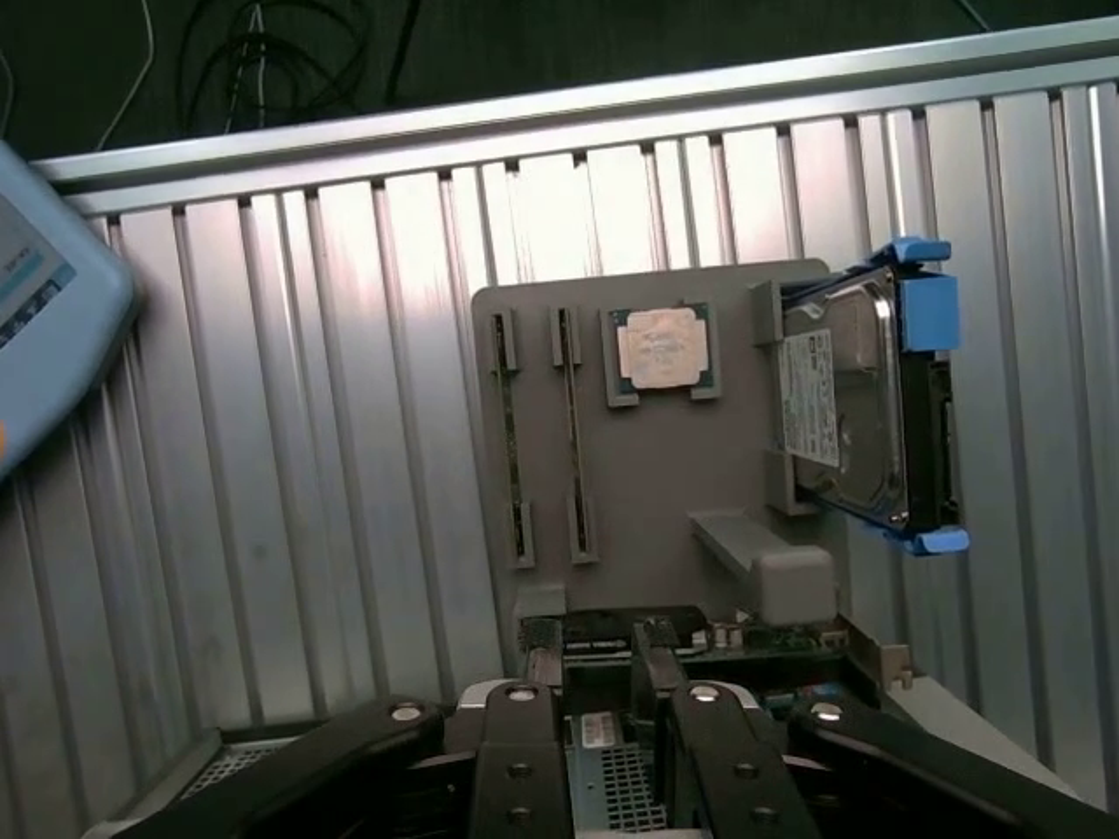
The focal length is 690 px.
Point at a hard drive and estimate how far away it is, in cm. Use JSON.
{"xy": [864, 392], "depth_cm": 27.4}
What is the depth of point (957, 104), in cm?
39.9
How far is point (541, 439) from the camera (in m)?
0.398
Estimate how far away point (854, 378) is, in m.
0.283
